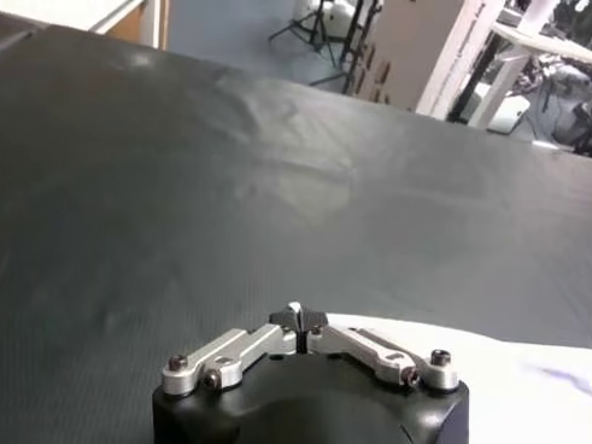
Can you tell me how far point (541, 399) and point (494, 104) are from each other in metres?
1.489

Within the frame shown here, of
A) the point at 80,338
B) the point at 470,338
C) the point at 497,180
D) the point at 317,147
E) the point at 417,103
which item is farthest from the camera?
the point at 417,103

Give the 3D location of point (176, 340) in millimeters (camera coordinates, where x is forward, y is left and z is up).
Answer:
(215, 66, -65)

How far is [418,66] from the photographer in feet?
4.255

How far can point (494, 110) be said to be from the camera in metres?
1.503

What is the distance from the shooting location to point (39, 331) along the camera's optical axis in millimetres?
198

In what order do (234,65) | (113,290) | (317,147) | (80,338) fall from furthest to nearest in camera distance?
(234,65)
(317,147)
(113,290)
(80,338)

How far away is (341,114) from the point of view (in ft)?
1.574

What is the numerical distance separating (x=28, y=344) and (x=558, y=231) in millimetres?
463

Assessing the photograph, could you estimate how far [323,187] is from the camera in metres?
0.359

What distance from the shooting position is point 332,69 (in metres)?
3.007

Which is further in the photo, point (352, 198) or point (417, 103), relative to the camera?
point (417, 103)

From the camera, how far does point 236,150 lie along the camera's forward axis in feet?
1.202

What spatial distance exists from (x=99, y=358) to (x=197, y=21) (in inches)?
132.06

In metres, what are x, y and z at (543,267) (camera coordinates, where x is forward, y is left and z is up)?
(0.359, -0.220, -0.040)

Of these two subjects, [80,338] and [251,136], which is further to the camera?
[251,136]

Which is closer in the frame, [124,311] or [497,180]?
[124,311]

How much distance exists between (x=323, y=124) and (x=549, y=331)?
288 millimetres

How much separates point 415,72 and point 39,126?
1.243 meters

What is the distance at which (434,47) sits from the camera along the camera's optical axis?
1.215m

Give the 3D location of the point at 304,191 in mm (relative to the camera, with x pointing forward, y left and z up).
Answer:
(348, -7, 27)

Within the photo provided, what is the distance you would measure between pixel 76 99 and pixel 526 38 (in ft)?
4.290

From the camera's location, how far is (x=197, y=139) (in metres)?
0.363
